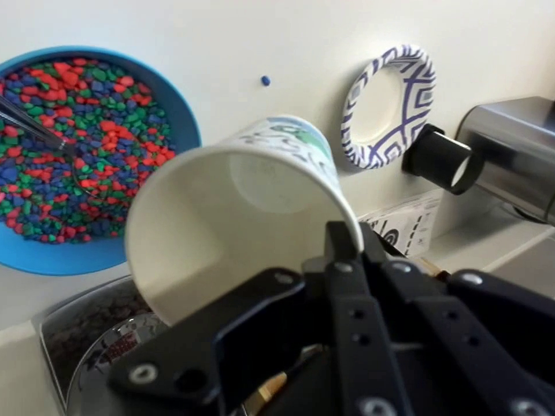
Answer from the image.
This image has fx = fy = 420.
What's the distance to the spot at pixel (x=371, y=60) from the camera position? Roughly is fine. Reply in plain English. Answer: Roughly 19 inches.
Measure the blue bowl located at (x=34, y=257) to the spot at pixel (x=371, y=60), straight line. Roughly is fine. Reply in plain English. Answer: Approximately 15 inches.
Quick one: the blue bowl located at (x=34, y=257) or the spot at pixel (x=399, y=285), which is farther out from the camera? Reply in plain English. Answer: the blue bowl located at (x=34, y=257)
Find which of the spot at pixel (x=376, y=355) and the spot at pixel (x=108, y=261) lies farther from the camera. Reply in plain English. Answer: The spot at pixel (x=108, y=261) is further away.
